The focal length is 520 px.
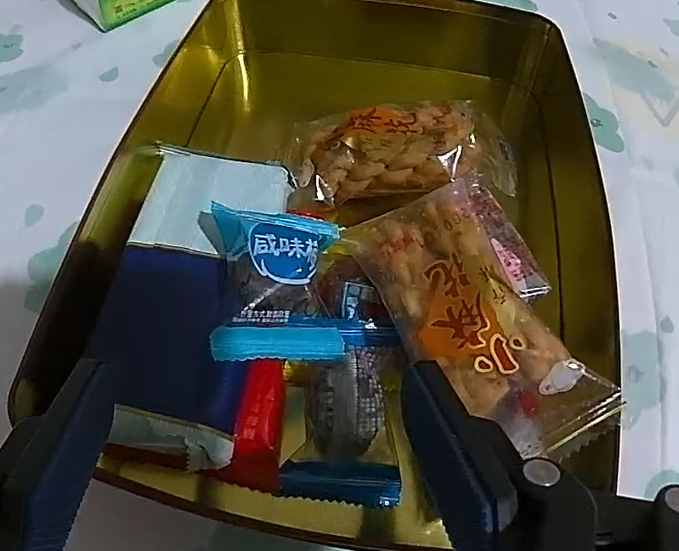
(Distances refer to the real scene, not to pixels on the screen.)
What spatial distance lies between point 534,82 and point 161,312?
218 millimetres

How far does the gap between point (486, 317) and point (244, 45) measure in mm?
206

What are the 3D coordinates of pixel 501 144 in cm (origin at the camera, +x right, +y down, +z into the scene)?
(6.8, -5.2, 20.5)

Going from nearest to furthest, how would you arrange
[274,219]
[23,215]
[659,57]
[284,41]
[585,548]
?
[585,548]
[274,219]
[23,215]
[284,41]
[659,57]

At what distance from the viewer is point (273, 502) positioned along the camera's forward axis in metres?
0.165

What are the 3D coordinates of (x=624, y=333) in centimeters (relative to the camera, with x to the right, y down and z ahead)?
(12.2, 2.6, 19.9)

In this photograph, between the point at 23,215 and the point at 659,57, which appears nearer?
the point at 23,215

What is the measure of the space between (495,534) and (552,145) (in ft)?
0.678

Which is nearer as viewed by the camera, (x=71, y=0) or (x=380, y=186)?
(x=380, y=186)

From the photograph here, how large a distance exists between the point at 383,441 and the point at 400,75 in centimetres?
19.0

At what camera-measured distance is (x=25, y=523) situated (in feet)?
0.202

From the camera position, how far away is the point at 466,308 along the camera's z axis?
0.146 meters

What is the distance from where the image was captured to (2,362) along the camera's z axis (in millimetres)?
184

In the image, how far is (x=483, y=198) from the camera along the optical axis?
0.190m

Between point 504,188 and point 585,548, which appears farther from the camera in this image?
point 504,188

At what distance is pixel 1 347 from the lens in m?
0.187

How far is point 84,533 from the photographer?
0.154 metres

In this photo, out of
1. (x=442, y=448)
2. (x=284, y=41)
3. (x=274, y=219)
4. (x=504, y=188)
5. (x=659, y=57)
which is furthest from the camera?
(x=659, y=57)

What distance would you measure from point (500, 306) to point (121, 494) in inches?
5.52

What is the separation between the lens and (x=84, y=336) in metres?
0.162

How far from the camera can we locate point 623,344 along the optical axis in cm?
19.7

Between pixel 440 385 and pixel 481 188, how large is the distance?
0.360 feet

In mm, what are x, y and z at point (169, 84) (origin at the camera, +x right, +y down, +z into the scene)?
(-71, -81, 203)
